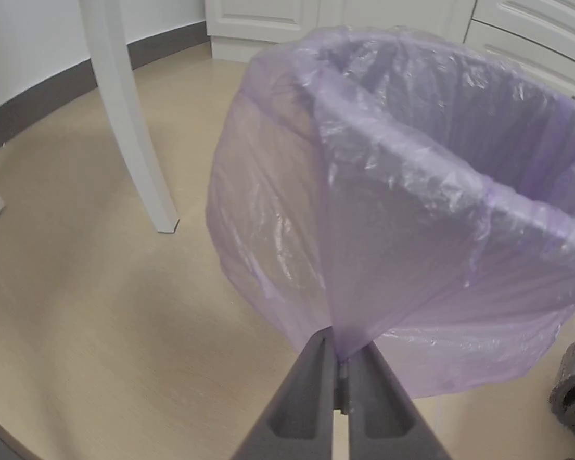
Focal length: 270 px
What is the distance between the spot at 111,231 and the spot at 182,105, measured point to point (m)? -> 0.383 metres or so.
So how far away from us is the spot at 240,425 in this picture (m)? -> Maybe 0.212 metres.
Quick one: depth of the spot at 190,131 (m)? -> Around 0.513 metres.
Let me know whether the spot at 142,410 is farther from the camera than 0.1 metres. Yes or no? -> yes
